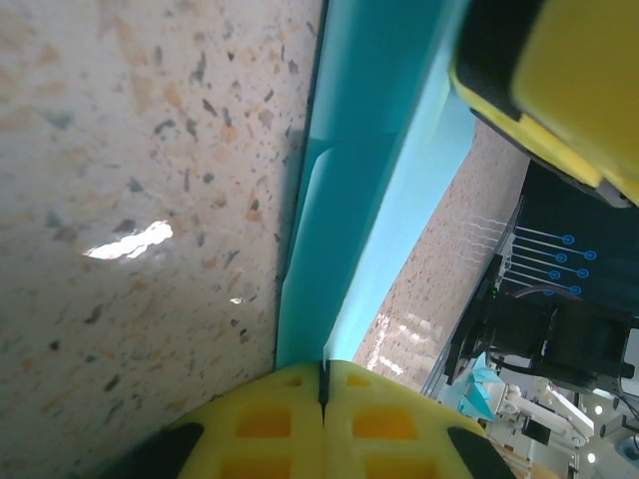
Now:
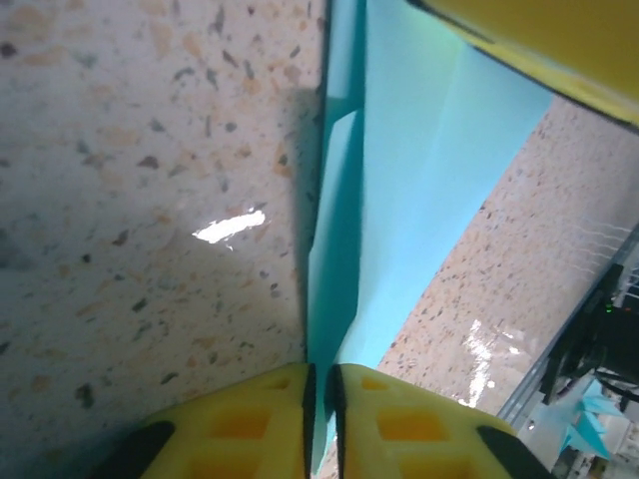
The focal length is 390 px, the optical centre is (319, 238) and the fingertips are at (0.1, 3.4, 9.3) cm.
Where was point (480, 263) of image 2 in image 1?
[408, 273]
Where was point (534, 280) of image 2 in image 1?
[444, 280]
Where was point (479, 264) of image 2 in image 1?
[407, 274]
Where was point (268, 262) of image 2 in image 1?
[238, 310]
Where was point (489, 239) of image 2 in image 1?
[415, 251]
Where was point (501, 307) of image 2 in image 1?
[421, 309]
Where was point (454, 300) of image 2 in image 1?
[388, 311]
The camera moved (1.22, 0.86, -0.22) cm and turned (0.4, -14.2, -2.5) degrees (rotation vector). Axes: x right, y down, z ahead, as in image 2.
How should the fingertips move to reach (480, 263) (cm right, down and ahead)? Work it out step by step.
Same point in image 1: (408, 273)
Lens distortion: small
Corrected for the turn = (408, 273) rotated by (-0.4, 14.2, 2.5) degrees = (516, 286)
Parallax in x = 516 - 480 = 36 px
Pixels from centre = 516 - 319 = 197 px
Depth = (focal length · move right - pixels from centre · move ahead) / parallax = (390 · 1.22 - 197 · (-0.22)) / 36 = (475.8 - (-43.34)) / 36 = 519.14 / 36 = 14.4 cm
Right of the camera = (x - centre x) · depth / focal length = (480 - 319) · 14.4 / 390 = 5.9 cm
Down from the camera = (y - centre y) · depth / focal length = (263 - 238) · 14.4 / 390 = 0.9 cm
From the fingertips = (right, down, depth) - fingertips = (5.9, 0.9, 14.4) - (0.1, 3.4, 9.3) = (5.8, -2.5, 5.1) cm
Is that point where the fingertips would close? no
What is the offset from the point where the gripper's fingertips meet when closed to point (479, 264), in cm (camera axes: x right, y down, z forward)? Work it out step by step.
Same point in image 1: (407, 274)
Lens distortion: small
Corrected for the turn = (407, 274) rotated by (-0.4, 14.2, 2.5) degrees = (515, 287)
Parallax in x = 515 - 479 = 36 px
Pixels from centre = 515 - 319 = 196 px
Depth = (focal length · move right - pixels from centre · move ahead) / parallax = (390 · 1.22 - 196 · (-0.22)) / 36 = (475.8 - (-43.12)) / 36 = 518.92 / 36 = 14.4 cm
Right of the camera = (x - centre x) · depth / focal length = (479 - 319) · 14.4 / 390 = 5.9 cm
Down from the camera = (y - centre y) · depth / focal length = (264 - 238) · 14.4 / 390 = 1.0 cm
From the fingertips = (right, down, depth) - fingertips = (5.9, 1.0, 14.4) - (0.1, 3.4, 9.3) = (5.8, -2.4, 5.1) cm
Is that point where the fingertips would close? no
